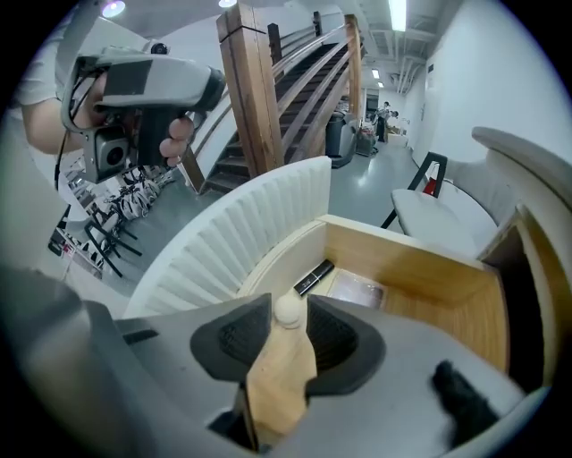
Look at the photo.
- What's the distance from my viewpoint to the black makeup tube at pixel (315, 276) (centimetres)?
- approx. 20 cm
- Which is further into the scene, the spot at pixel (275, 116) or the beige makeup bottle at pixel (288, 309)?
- the spot at pixel (275, 116)
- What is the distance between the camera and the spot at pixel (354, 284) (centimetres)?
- approx. 19 cm
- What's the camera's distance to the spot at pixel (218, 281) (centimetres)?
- approx. 9 cm
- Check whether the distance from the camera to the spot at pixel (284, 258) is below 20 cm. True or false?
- true
